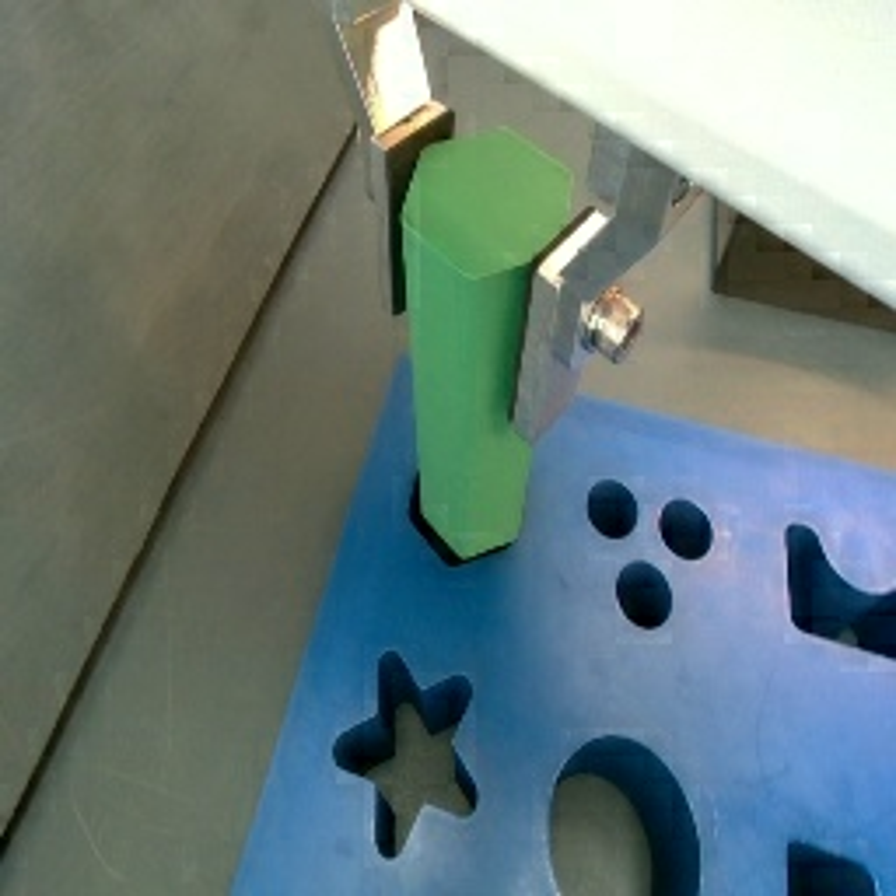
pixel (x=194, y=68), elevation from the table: 8.9 cm
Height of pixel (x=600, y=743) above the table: 4.4 cm
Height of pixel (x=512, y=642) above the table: 4.9 cm
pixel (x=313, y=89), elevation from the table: 3.5 cm
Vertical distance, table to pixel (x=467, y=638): 4.9 cm
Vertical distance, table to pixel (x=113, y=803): 0.0 cm
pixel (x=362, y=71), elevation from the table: 16.5 cm
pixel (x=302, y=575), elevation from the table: 0.0 cm
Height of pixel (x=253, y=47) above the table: 7.4 cm
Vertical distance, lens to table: 23.3 cm
